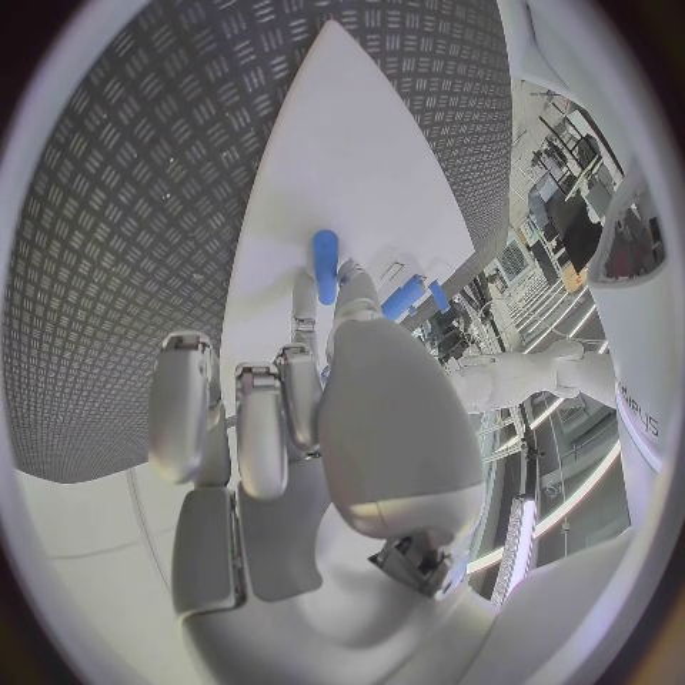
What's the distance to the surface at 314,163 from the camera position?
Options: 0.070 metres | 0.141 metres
0.070 metres
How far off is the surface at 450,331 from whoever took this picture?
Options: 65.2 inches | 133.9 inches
65.2 inches
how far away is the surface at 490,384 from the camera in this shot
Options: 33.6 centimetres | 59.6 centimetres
33.6 centimetres
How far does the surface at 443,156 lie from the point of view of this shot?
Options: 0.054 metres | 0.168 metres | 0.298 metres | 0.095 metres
0.095 metres
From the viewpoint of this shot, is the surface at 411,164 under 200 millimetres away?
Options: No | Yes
Yes
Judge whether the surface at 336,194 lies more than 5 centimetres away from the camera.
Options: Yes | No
Yes
